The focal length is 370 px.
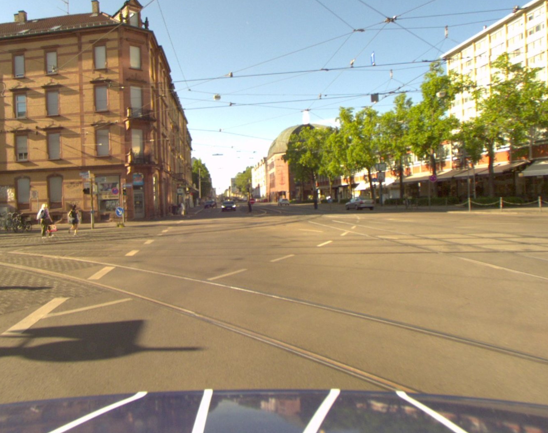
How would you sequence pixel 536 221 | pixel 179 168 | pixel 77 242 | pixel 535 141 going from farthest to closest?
pixel 179 168 > pixel 535 141 > pixel 77 242 > pixel 536 221

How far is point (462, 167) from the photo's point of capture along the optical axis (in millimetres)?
43656

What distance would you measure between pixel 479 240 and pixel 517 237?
1.05 metres

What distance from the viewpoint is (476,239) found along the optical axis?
898 cm

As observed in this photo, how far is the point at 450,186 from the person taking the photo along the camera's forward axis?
176 ft

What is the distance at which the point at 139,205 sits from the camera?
1219 inches

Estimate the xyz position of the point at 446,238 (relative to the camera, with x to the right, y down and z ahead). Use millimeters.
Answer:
(3608, 471, 9027)

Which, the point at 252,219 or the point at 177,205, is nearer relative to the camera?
the point at 252,219

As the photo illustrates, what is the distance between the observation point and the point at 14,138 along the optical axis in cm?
2950

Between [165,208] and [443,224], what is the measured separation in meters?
28.3

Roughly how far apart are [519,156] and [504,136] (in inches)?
132

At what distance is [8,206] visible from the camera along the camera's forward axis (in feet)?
96.5

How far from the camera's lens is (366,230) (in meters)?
10.5

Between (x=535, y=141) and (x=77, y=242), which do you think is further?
(x=535, y=141)

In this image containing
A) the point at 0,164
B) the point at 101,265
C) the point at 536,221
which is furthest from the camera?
the point at 0,164

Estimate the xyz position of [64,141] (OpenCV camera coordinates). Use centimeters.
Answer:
(-1833, -647, 2959)

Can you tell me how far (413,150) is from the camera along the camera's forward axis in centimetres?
5722

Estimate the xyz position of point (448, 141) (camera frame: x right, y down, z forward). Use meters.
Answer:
(20.32, -9.20, 49.76)

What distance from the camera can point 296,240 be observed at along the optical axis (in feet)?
27.1

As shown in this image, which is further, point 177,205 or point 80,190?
point 177,205

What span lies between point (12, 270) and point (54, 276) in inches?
67.8

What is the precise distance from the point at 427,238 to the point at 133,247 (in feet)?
29.6

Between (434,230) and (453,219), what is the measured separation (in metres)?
3.97
